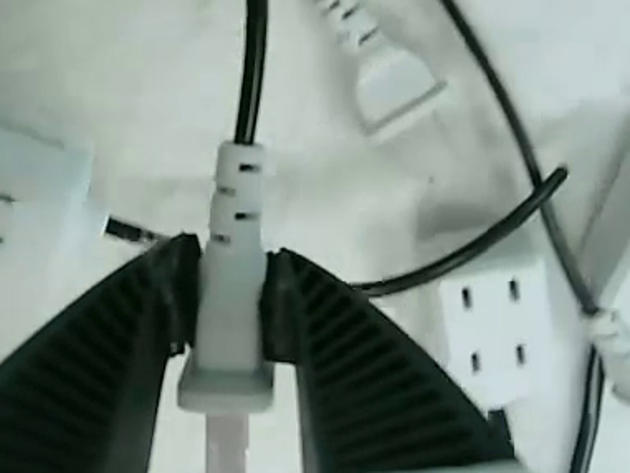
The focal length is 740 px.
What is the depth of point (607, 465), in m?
0.236
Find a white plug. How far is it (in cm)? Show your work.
Location: (394, 85)
Edges: (326, 20), (417, 121)
Size in the image = sqrt((417 - 326)^2 + (121 - 20)^2) = 136 px
Real size ≈ 3.5 cm
Distance = focal length * real size / size in the image = 740 * 3.5 / 136 = 19.0 cm
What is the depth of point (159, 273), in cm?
12.1
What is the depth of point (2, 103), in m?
0.186
